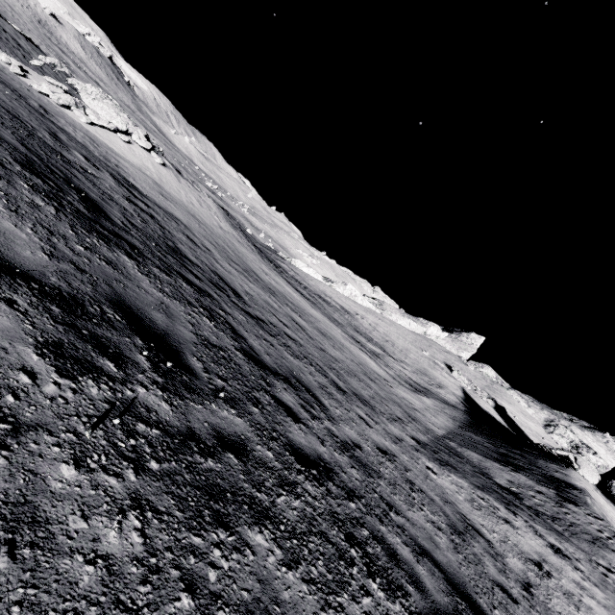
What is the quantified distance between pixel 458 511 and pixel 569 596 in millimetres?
3592

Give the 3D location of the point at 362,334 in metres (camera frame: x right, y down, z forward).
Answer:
(4.71, 2.33, 26.20)

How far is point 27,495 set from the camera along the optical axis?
1403 millimetres

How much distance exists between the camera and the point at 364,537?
11.7 ft

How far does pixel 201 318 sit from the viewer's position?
16.7 feet

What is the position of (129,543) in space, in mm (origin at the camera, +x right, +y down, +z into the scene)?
(-913, 1208, 1575)

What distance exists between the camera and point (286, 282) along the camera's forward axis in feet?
65.7

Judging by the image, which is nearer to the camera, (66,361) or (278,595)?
(278,595)

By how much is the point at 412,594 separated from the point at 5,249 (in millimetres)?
5299

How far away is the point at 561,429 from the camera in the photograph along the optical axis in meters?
37.1

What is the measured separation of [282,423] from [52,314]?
9.77 ft

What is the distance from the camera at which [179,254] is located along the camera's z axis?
790cm

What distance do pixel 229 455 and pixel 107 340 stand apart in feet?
4.93

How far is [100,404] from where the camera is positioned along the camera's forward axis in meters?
2.13

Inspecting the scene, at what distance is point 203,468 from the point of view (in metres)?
2.41

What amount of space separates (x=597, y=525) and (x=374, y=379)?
35.5 feet

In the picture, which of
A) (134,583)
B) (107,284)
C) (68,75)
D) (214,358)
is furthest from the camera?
(68,75)

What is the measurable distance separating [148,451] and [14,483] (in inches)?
31.0

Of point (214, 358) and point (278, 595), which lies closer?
point (278, 595)

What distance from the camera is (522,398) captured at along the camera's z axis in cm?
4244

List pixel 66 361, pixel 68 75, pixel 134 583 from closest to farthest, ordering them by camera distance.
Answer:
pixel 134 583 → pixel 66 361 → pixel 68 75

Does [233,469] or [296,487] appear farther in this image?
[296,487]

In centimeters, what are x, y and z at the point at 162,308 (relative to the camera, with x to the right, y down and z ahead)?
(-198, 2, 422)
